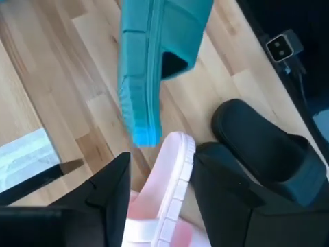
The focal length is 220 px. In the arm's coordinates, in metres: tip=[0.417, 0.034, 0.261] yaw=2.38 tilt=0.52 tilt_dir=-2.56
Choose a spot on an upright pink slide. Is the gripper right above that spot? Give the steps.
Upright pink slide: at (160, 192)
Where the gripper would land: (132, 161)
Gap right in the image ≈ 0.033 m
Gap up in the image ≈ -0.040 m
Image right, in the arm's axes = (cos(yaw), sin(yaw)) = (cos(2.38), sin(2.38)) = (-0.724, 0.690)
Image up, in the arm's axes = (-sin(yaw), cos(yaw)) = (-0.690, -0.724)
Move = gap right × image right + gap up × image up = 0.033 × (-0.724, 0.690) + (-0.040) × (-0.690, -0.724) = (0.004, 0.052) m
Goal = tip + move = (0.417, 0.034) + (0.004, 0.052) = (0.421, 0.086) m
Distance to move = √(0.004² + 0.052²) = 0.052 m
Lined up (within 0.02 m)? 0.052 ≥ 0.02, so no
